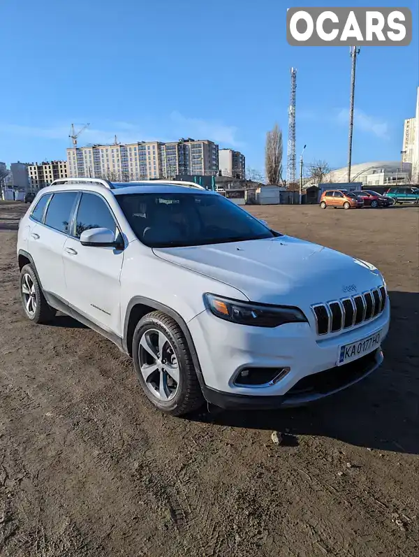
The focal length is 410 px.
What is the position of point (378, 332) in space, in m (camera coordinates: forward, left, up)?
(2.93, -1.22, -0.39)

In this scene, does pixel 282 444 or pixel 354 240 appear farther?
pixel 354 240

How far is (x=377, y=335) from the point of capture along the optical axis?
2932 millimetres

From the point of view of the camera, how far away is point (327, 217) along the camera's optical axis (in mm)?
24656

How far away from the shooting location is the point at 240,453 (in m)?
2.61

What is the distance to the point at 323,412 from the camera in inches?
120

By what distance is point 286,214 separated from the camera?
95.9 feet

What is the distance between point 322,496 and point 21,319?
4375 mm

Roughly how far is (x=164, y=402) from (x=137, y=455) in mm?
460

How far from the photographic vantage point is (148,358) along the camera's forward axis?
3.12m

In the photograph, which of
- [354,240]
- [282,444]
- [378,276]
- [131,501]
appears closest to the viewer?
[131,501]

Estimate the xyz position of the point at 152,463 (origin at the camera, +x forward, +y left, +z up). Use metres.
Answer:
(2.51, 0.35, -1.14)

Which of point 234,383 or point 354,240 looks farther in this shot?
point 354,240

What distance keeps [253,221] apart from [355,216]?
76.0 ft

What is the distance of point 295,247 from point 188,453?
74.9 inches

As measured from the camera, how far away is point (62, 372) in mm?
3758

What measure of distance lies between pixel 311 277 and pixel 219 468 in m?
1.35

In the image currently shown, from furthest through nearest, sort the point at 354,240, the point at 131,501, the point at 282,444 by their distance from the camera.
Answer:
the point at 354,240 → the point at 282,444 → the point at 131,501

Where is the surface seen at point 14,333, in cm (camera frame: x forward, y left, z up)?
(477, 230, -64)

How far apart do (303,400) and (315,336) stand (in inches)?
16.2

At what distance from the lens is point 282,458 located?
101 inches

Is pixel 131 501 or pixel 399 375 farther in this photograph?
pixel 399 375

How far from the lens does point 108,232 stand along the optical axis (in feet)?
11.0
